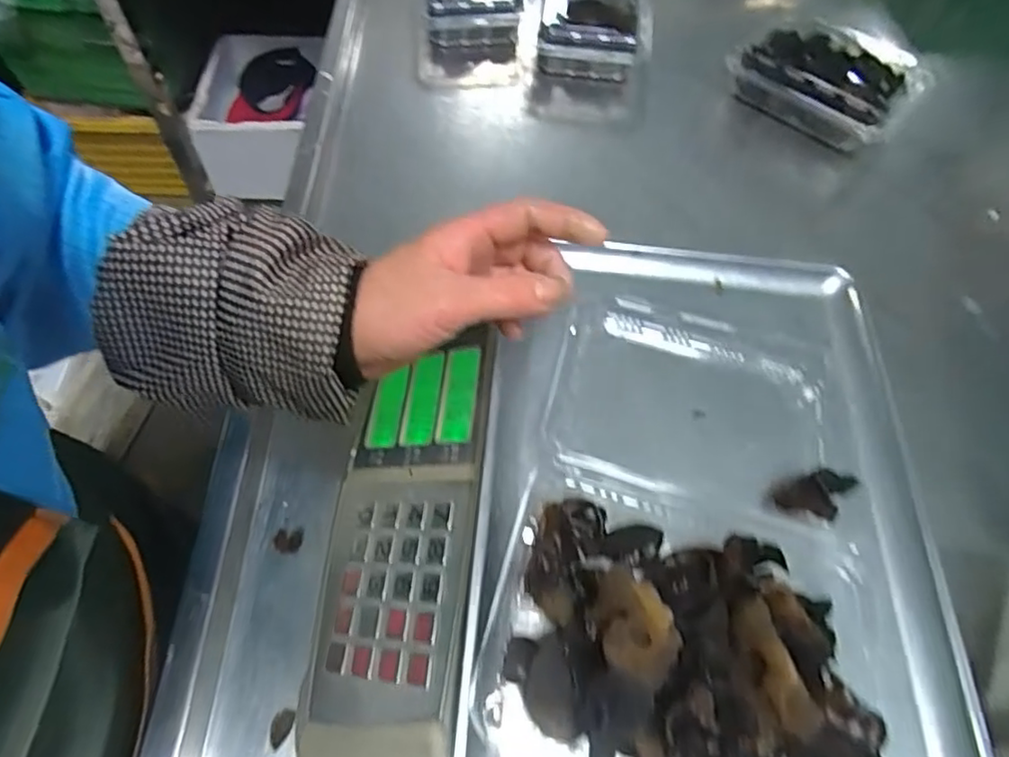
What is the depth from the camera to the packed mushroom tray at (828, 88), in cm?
69.3
